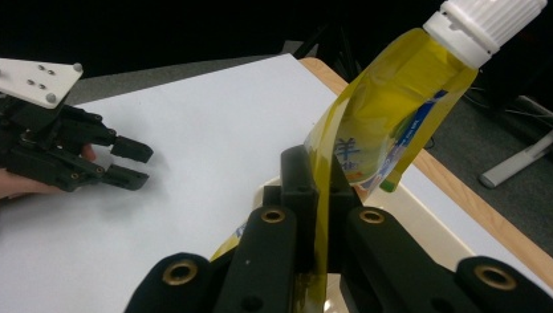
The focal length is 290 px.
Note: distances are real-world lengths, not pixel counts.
point [516, 206] / point [516, 163] distance	0.8 ft
point [476, 183] / point [92, 269] distance	5.1 ft
point [16, 113] / point [466, 159] distance	5.5 ft
lens-to-point [476, 183] distance	4.4 ft
camera depth of point [466, 159]	4.8 ft
camera range to point [16, 113]	0.7 ft
